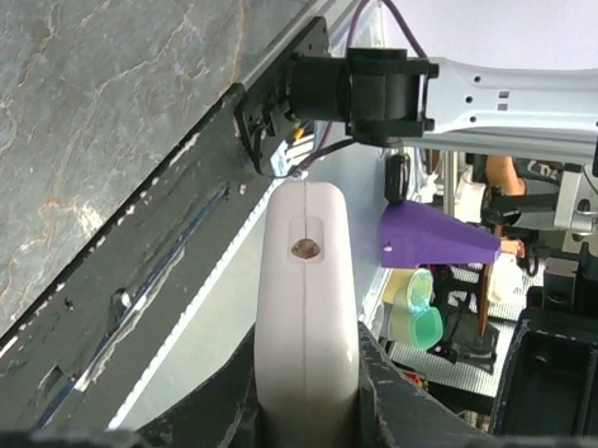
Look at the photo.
(1) From where this photo was taken, how far away is point (228, 27) in cm? No need to be exact.
Solution: 47cm, roughly.
(2) From where this photo was taken, how far away is point (271, 257) in cm? No need to be exact.
Solution: 10cm, roughly.
(3) From where this photo was taken, how far away is point (112, 415) in cm? No need to be exact.
Solution: 39cm, roughly.
